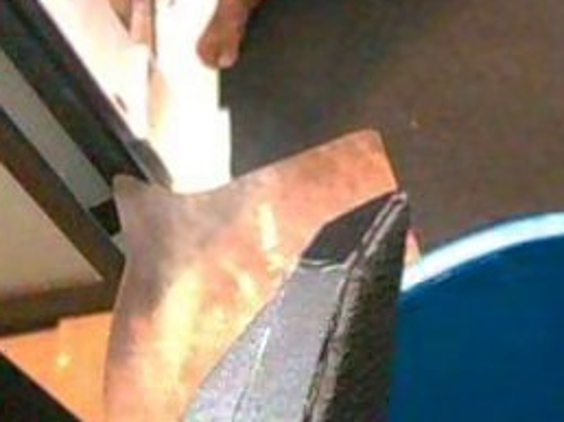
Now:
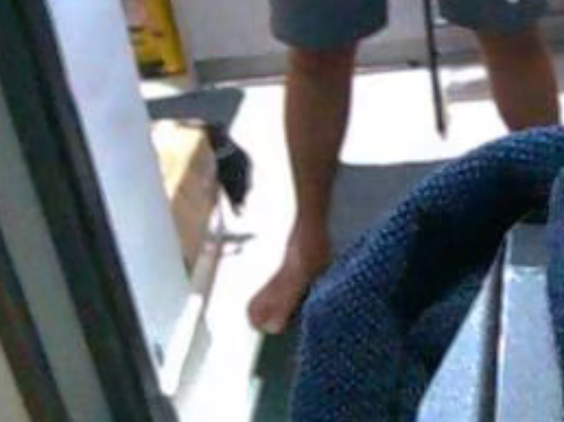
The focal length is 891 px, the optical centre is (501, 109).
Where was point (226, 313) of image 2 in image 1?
[176, 61]
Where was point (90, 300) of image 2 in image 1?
[32, 60]
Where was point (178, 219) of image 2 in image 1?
out of view
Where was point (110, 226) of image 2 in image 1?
out of view
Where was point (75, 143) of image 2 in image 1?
out of view
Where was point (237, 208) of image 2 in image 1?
out of view
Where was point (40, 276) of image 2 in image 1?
out of view
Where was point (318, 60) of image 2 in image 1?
out of view
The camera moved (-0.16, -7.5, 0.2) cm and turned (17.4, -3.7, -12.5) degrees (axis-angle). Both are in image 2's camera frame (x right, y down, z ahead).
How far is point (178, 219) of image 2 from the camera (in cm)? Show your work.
In image 1: out of view, so can't triangulate
Depth ~ 132.7 cm
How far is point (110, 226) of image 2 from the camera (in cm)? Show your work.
In image 1: out of view, so can't triangulate
Depth ~ 100.9 cm
